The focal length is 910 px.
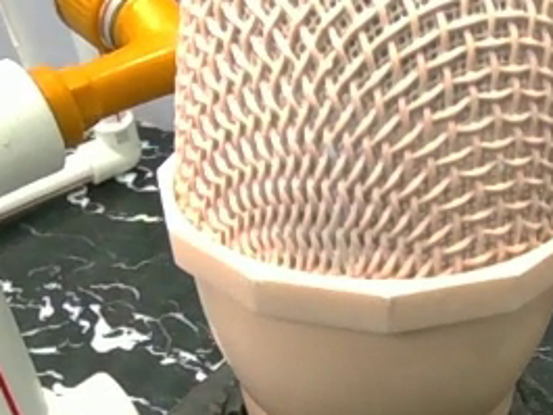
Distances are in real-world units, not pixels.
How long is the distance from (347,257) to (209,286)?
0.056 ft

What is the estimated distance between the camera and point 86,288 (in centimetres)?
67.5

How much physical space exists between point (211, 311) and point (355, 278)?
0.02m

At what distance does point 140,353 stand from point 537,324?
54.2cm

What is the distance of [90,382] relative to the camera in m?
0.38

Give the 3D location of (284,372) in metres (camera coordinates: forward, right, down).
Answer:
(0.095, 0.001, 0.017)

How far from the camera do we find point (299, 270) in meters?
0.09

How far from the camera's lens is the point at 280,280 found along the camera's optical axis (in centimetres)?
8.7

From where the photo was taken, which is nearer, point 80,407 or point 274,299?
point 274,299

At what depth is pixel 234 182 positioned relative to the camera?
0.09 metres

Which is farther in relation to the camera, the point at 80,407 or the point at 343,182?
the point at 80,407

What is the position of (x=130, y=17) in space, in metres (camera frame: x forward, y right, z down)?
(0.329, -0.049, -0.066)

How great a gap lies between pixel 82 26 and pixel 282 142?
0.27 meters

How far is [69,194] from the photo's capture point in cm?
76.9

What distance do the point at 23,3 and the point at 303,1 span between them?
2.781 ft

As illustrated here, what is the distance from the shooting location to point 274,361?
9.5 centimetres

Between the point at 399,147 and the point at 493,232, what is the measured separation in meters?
0.01

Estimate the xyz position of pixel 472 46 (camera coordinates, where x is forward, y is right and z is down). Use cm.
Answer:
(8.1, 1.8, -1.4)

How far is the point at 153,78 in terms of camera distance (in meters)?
0.31

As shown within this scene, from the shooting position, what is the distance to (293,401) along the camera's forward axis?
0.321ft
